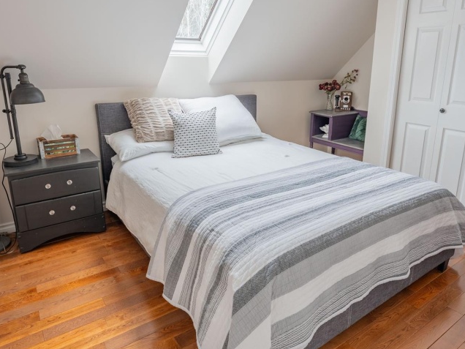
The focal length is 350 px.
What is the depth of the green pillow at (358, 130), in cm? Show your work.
Edge pixels: (363, 116), (356, 140)
Physical span across the line of sight ≈ 26.3 cm
Span in the image = √((363 - 356)² + (140 - 116)²) = 25 px
Distance = focal length × physical span / span in the image = 350 × 26.3 / 25 = 368.2 cm
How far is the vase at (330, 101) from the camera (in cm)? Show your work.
Edge pixels: (331, 91), (329, 110)
Physical span across the line of sight ≈ 23.2 cm
Span in the image = √((331 - 329)² + (110 - 91)²) = 19 px
Distance = focal length × physical span / span in the image = 350 × 23.2 / 19 = 427.4 cm
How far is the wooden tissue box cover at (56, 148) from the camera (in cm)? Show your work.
Edge pixels: (38, 148), (78, 143)
Physical span across the line of sight ≈ 30.3 cm
Span in the image = √((78 - 38)² + (148 - 143)²) = 40 px
Distance = focal length × physical span / span in the image = 350 × 30.3 / 40 = 265.1 cm
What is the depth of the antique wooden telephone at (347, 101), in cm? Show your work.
Edge pixels: (346, 91), (345, 110)
Physical span across the line of sight ≈ 22.4 cm
Span in the image = √((346 - 345)² + (110 - 91)²) = 19 px
Distance = focal length × physical span / span in the image = 350 × 22.4 / 19 = 412.6 cm
